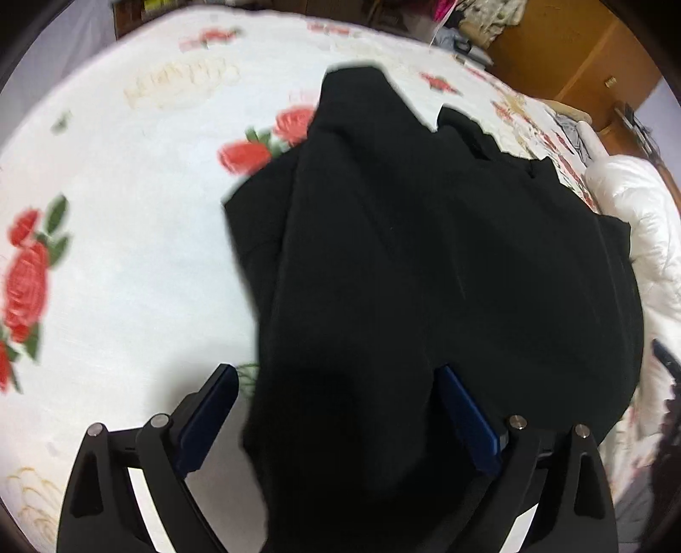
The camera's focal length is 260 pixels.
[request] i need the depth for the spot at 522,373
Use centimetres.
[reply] 12.6 centimetres
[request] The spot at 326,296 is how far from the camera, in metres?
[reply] 0.119 metres
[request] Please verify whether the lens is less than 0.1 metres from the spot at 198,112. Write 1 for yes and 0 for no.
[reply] 0
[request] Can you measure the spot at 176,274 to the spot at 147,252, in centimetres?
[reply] 3.4 centimetres
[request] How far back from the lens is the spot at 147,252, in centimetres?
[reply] 15.6 centimetres
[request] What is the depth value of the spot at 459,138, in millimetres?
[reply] 225 millimetres
